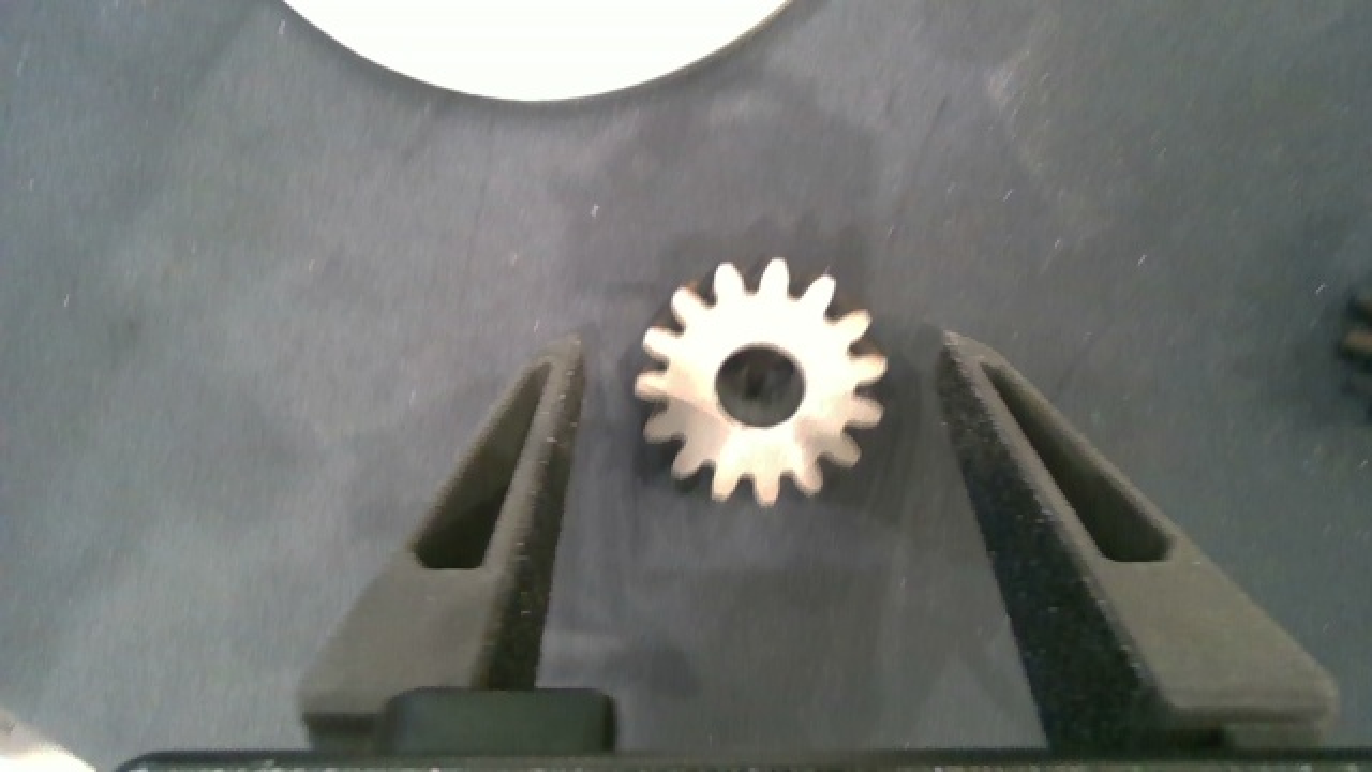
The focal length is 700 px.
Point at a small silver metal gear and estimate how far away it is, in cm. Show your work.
Position in the image: (768, 324)
Edge pixels: (748, 477), (777, 258)
Apparent span = √((777 - 748)² + (477 - 258)²) = 221 px
Physical span ≈ 3.9 cm
Distance = focal length · physical span / apparent span = 700 · 3.9 / 221 = 12.4 cm
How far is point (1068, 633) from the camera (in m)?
0.08
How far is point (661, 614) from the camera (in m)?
0.16
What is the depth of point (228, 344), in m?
0.15
